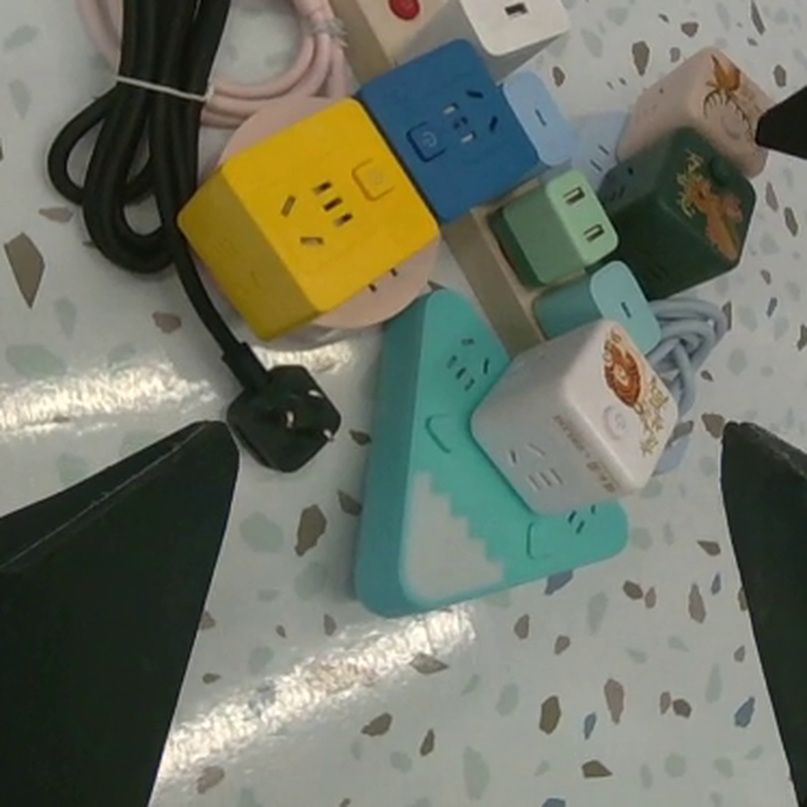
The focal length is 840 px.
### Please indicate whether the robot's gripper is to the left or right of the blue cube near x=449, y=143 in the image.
right

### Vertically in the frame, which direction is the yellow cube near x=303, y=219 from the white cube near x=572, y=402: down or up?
up

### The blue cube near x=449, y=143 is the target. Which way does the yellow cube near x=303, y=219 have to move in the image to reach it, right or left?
right

